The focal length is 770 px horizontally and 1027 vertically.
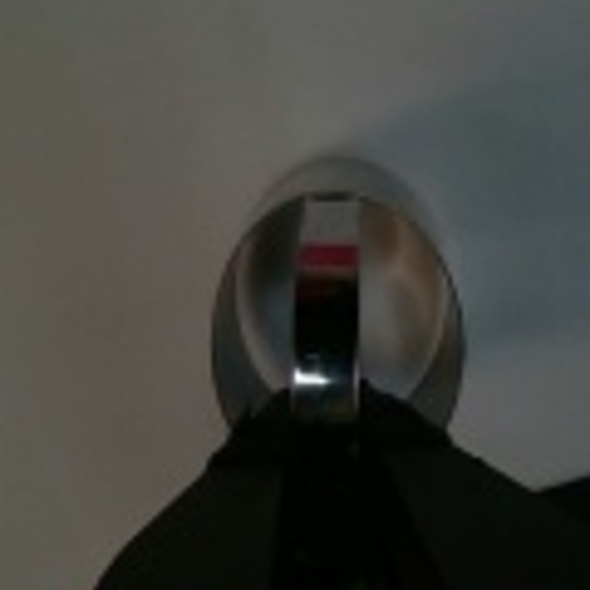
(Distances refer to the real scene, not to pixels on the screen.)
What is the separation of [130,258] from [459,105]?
8.8cm

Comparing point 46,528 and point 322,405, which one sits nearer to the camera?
point 322,405

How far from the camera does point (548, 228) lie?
19.2cm

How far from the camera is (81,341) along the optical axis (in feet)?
0.678

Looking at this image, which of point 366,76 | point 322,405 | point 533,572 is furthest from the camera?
point 366,76

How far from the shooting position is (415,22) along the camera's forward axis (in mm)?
185

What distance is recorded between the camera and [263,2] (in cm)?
18.6

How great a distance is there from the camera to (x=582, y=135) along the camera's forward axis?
0.187 meters

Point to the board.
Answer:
[587,61]

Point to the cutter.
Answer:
(405, 302)

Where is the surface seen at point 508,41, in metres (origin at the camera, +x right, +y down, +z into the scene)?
(0.050, -0.045, 0.184)

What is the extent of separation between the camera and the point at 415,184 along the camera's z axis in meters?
0.193

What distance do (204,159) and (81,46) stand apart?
0.037 m

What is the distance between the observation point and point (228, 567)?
8.5 centimetres

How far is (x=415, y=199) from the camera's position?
19.3cm

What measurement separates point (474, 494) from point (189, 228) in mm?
118

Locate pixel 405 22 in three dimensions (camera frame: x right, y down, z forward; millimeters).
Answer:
(26, -48, 185)

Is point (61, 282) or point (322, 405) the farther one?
point (61, 282)

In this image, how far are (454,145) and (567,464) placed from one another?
7.1 centimetres
